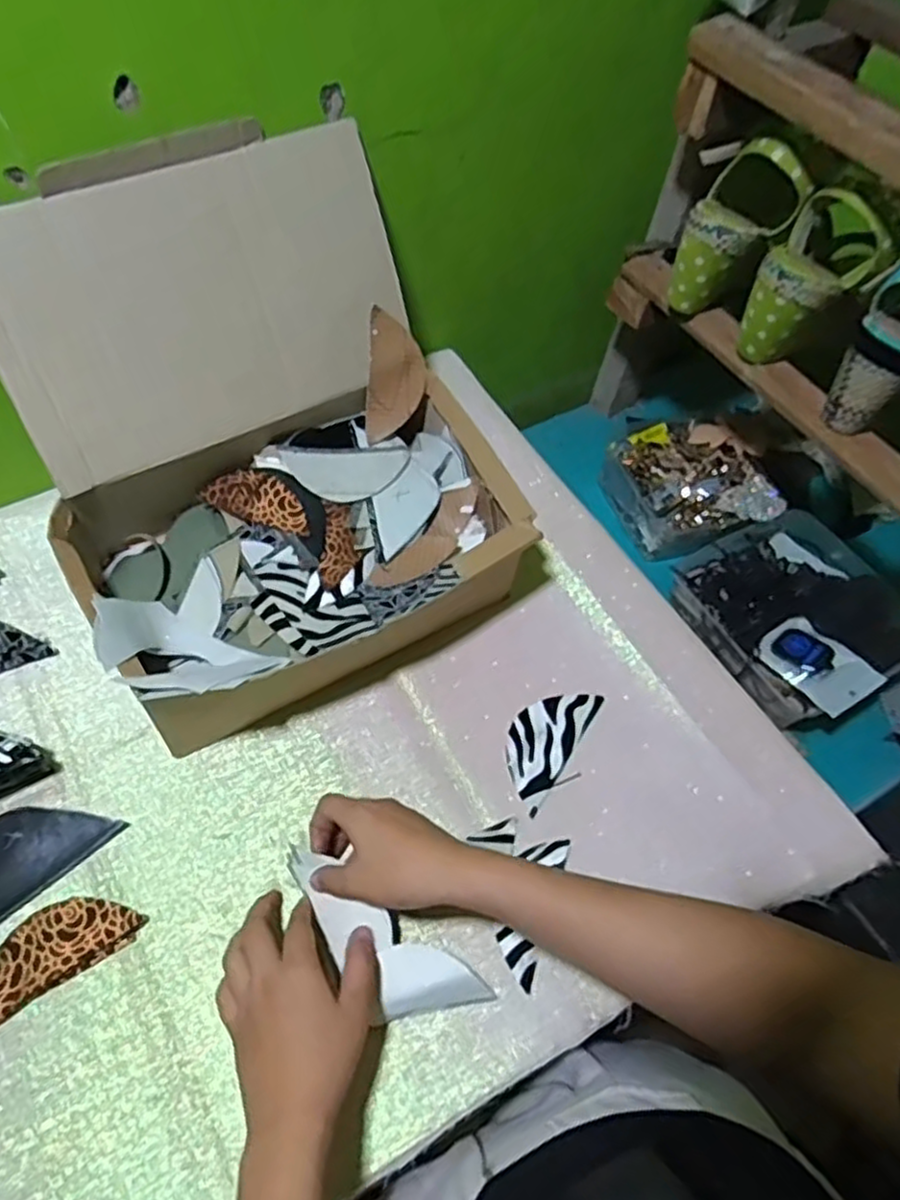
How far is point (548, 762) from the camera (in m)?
0.58
